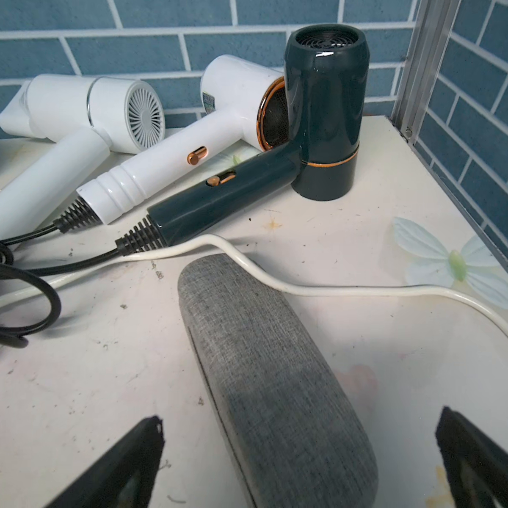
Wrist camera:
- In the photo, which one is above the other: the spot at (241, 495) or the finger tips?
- The finger tips.
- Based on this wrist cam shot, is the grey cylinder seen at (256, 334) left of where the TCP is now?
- Yes
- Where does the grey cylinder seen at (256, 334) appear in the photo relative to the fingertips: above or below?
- Above.
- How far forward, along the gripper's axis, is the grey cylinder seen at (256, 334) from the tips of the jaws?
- 64 millimetres.
